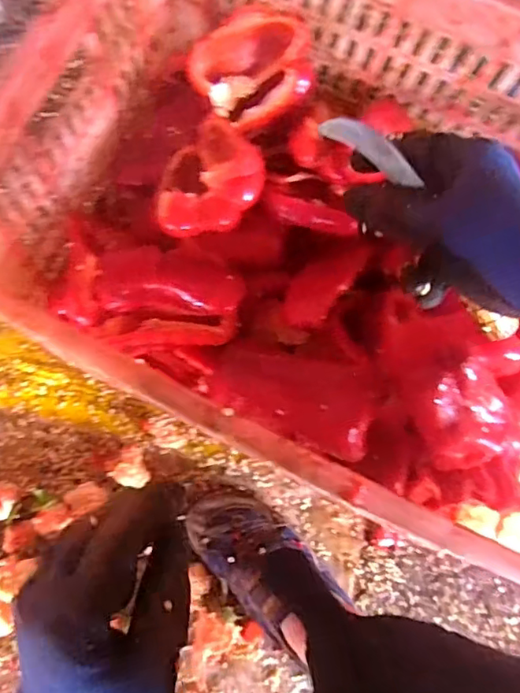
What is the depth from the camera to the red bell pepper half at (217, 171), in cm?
49.0
